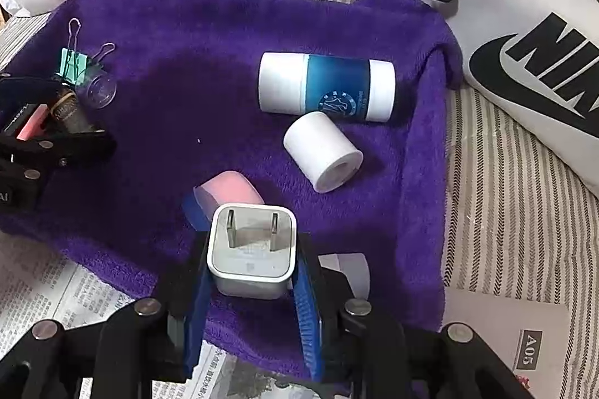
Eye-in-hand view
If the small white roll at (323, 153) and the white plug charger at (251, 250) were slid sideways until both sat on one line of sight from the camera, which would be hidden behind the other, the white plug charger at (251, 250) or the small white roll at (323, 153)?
the small white roll

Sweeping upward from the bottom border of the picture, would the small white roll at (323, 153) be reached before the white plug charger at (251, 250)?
no

